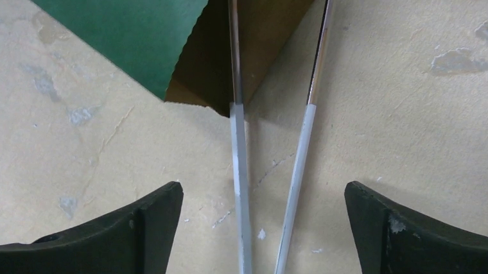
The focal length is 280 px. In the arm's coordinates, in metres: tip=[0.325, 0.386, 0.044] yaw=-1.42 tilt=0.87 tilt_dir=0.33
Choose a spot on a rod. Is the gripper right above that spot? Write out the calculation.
Rod: at (300, 147)
Spot straight below the gripper: (273, 180)
Gap right in the image ≈ 0.017 m
Gap up in the image ≈ 0.021 m
Image right, in the arm's axes = (cos(yaw), sin(yaw)) = (cos(-1.42), sin(-1.42)) = (0.150, -0.989)
Image up, in the arm's axes = (-sin(yaw), cos(yaw)) = (0.989, 0.150)
Move = gap right * image right + gap up * image up = 0.017 * (0.150, -0.989) + 0.021 * (0.989, 0.150) = (0.023, -0.014) m
Target = tip + move = (0.325, 0.386) + (0.023, -0.014) = (0.348, 0.372) m
Length of the move = sqrt(0.023^2 + (-0.014)^2) = 0.027 m
Lined up (within 0.02 m)? 0.027 >= 0.02, so no
